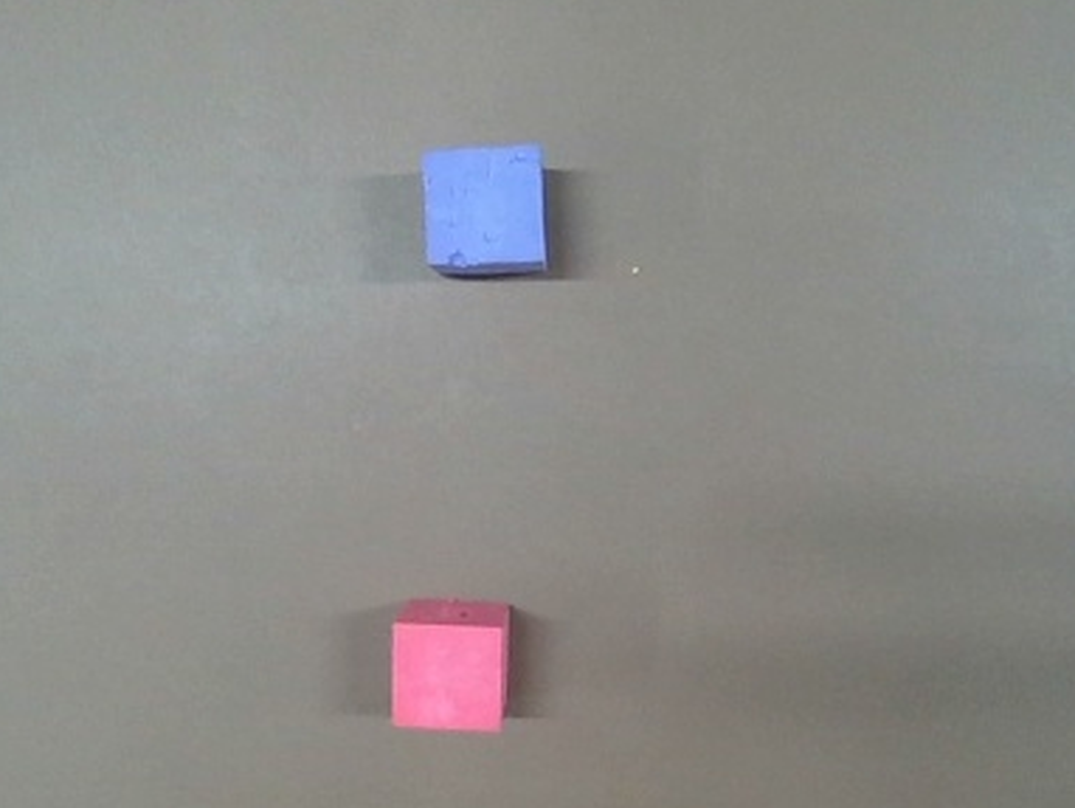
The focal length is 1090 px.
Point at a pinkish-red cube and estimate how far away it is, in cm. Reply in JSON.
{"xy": [448, 665], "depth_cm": 59.3}
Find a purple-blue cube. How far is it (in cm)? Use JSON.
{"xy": [485, 209], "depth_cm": 56.3}
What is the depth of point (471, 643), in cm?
59.1
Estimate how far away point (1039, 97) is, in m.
0.600
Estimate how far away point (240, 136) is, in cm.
61.7
